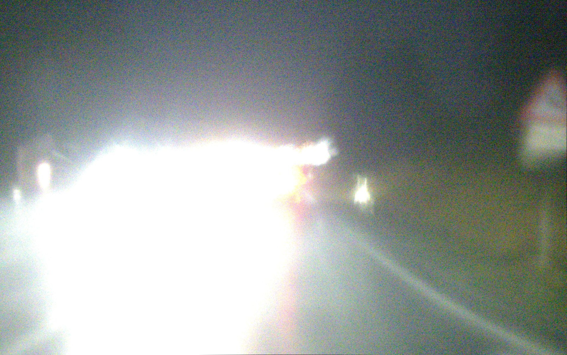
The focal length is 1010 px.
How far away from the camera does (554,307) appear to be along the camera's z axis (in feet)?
36.4

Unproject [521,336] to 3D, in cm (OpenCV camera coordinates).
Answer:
(212, 142, 894)

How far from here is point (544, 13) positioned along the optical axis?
1362 cm

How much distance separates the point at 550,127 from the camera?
13645mm

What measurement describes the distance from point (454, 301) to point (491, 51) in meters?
3.77

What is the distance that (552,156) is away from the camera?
1369cm

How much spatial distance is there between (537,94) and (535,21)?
97 cm

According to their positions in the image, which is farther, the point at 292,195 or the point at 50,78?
the point at 50,78

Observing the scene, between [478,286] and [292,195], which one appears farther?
[292,195]

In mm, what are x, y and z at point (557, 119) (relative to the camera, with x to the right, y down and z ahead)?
(3725, -722, 13636)

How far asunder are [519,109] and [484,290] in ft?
8.17

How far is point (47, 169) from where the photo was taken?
143 ft

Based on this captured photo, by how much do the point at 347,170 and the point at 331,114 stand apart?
4.46 meters

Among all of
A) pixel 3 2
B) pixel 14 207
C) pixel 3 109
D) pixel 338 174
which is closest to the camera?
pixel 14 207

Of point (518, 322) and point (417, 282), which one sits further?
point (417, 282)

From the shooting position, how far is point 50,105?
35992 millimetres

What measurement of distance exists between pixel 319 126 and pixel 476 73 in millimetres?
63406

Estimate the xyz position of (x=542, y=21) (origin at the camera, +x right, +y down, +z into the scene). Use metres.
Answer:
(3.52, -2.04, 13.68)

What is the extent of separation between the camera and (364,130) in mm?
76951

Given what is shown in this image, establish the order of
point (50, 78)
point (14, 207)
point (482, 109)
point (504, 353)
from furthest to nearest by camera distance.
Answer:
point (50, 78) → point (14, 207) → point (482, 109) → point (504, 353)

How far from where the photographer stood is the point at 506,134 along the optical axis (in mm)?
13762

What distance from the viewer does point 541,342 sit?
9.24 m

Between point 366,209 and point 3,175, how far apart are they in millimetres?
16261
